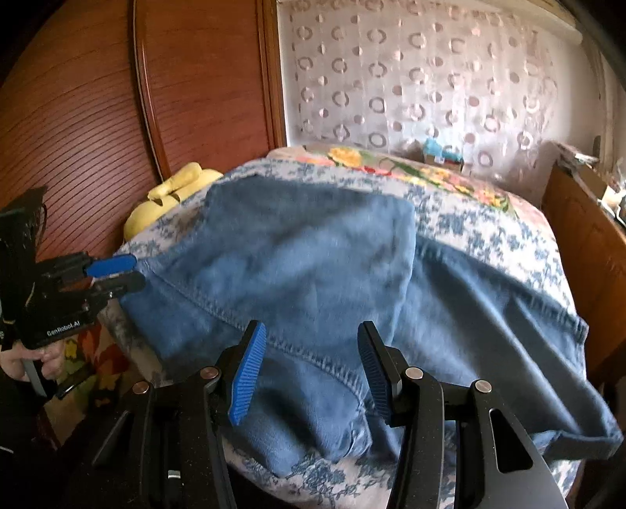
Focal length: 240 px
The camera is separated from the pants near (313, 266) by 25.1 cm.
The camera is separated from the surface at (504, 198) by 99.1 cm.
The camera is separated from the surface at (213, 408) by 6.4 cm.
The camera is separated from the surface at (373, 150) by 190.8 cm.
The camera is separated from the surface at (162, 197) by 60.8 cm.
The camera is separated from the surface at (395, 419) by 6.5 cm.
The z-distance from the camera to the surface at (418, 325) is 22.5 cm.
